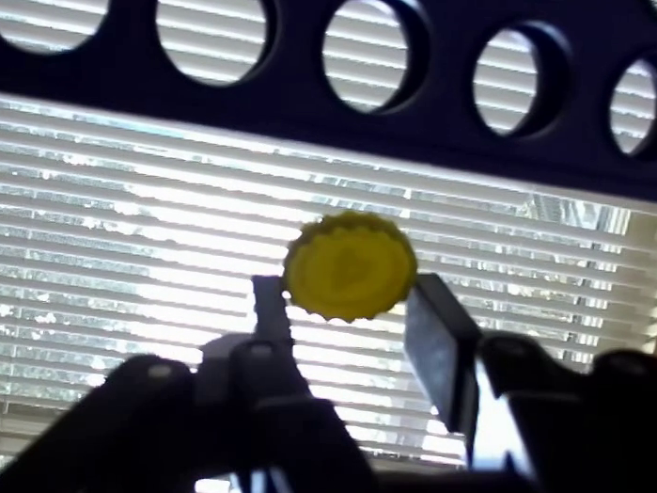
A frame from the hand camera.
depth difference (pixel (505,122) farther than pixel (461,84)) = 63.6 cm
the yellow disc at (351,266) depth = 16.6 cm
pixel (393,410) depth = 84.7 cm
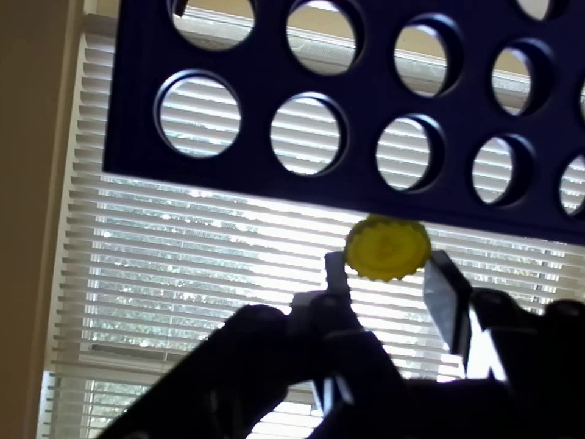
depth difference (pixel (239,202) farther than pixel (386,202)) = 59.0 cm
the blue upright rack at (362,104) depth = 14.6 cm
the yellow disc at (386,249) depth = 16.1 cm
